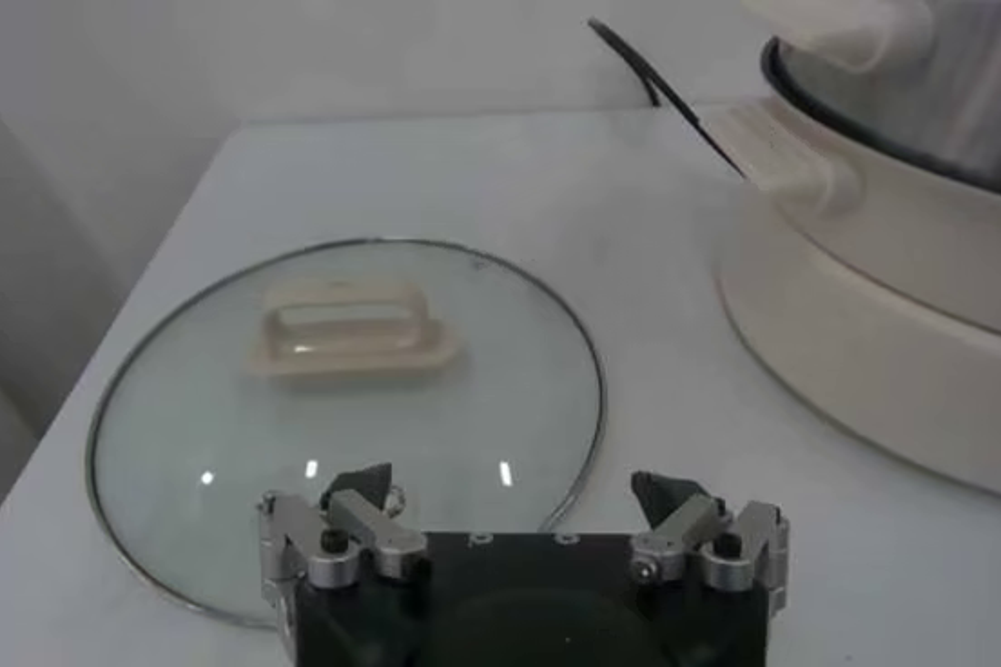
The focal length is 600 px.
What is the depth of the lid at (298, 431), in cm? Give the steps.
True span ≈ 26.8 cm
Opposite edges: (93, 500), (587, 335)
Span in pixels = √((587 − 93)² + (500 − 335)²) = 521 px
Depth = focal length × true span ÷ span in pixels = 600 × 26.8 ÷ 521 = 30.9 cm
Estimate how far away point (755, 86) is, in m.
0.64
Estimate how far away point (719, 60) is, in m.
0.61
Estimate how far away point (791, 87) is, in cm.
27.4
